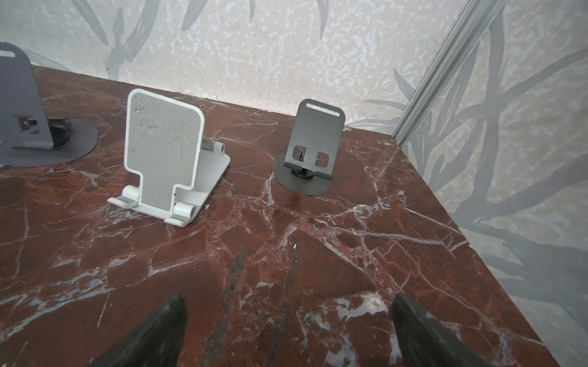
What horizontal-and-vertical displacement aligns the gripper with the white stand at (165, 152) (inches)? Round it. left: 4 / up: 1
Tell me the along-axis distance from the gripper's tips to the white stand at (165, 152). (Unit: inches) Round it. Just the number. 4
Looking at this frame, should the TCP go left to align with the slotted grey stand at (318, 136)? Reply YES or NO. NO
